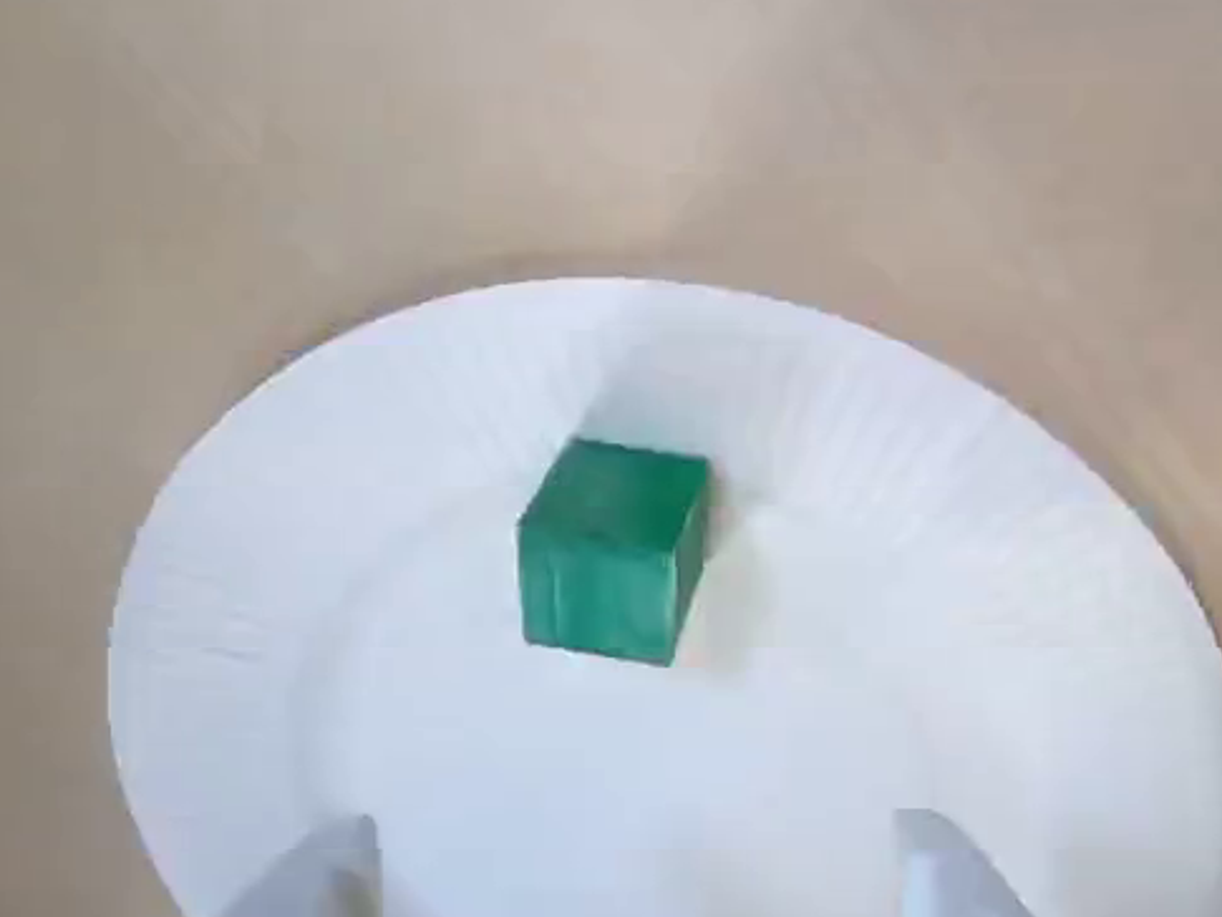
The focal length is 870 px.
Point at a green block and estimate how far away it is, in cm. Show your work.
Location: (613, 525)
Edge pixels: (592, 651), (625, 447)
Size in pixels = sqrt((625 - 592)**2 + (651 - 447)**2) = 207 px
Real size ~ 3.0 cm
Depth = focal length * real size / size in pixels = 870 * 3.0 / 207 = 12.6 cm
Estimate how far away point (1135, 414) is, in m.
0.128
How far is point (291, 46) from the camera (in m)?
0.118
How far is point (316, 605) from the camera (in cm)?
14.9
